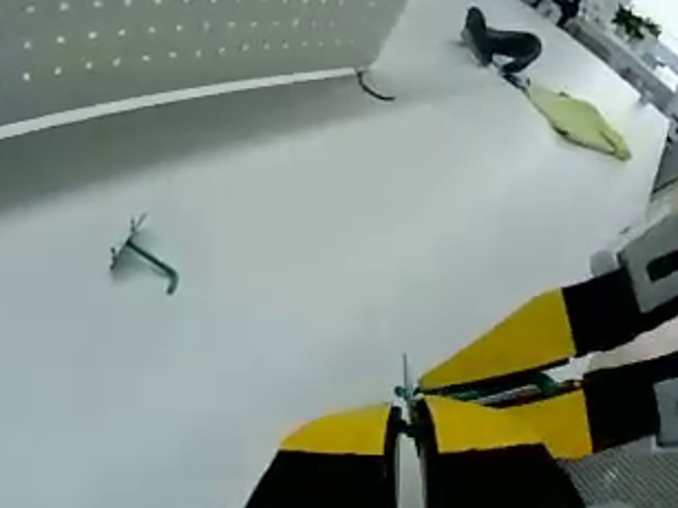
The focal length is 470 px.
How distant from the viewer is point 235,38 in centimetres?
38.0

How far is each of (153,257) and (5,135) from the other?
0.17 meters

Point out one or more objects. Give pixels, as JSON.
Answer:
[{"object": "wire hook", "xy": [146, 255]}, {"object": "smooth white tabletop", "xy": [14, 394]}]

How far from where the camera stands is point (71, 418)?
0.676 ft

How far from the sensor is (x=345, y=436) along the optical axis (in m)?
0.09

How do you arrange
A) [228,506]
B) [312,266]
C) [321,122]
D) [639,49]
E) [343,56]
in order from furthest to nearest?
[639,49]
[343,56]
[321,122]
[312,266]
[228,506]

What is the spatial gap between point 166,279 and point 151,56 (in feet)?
0.60

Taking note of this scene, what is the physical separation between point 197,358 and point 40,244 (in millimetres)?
124

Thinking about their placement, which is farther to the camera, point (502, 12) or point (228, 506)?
point (502, 12)

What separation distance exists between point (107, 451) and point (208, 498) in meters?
0.06

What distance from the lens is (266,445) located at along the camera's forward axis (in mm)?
244

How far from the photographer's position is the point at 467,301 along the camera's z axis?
37.7cm

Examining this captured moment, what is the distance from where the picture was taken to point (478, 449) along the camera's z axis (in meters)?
0.08

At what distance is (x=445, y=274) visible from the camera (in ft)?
1.27

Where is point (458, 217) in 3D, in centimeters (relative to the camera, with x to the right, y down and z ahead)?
(11.7, -3.5, 44.9)

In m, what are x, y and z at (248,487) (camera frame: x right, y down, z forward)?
(-0.051, 0.124, 0.224)

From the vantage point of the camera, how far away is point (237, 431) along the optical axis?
0.24m

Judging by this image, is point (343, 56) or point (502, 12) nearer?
point (343, 56)
